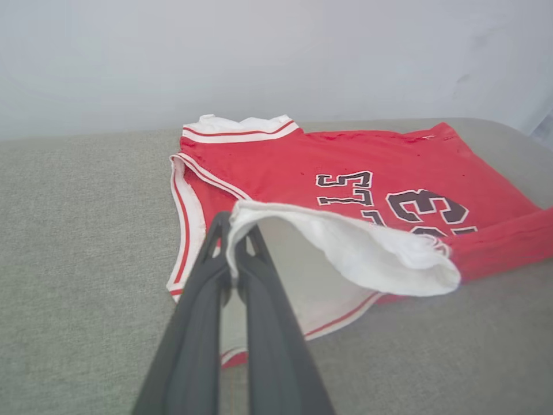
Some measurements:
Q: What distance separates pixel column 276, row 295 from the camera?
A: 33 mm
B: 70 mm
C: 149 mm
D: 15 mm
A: B: 70 mm
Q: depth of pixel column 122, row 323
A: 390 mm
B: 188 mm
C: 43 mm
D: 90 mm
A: B: 188 mm
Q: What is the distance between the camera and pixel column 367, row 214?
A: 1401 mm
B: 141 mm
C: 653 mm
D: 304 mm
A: D: 304 mm
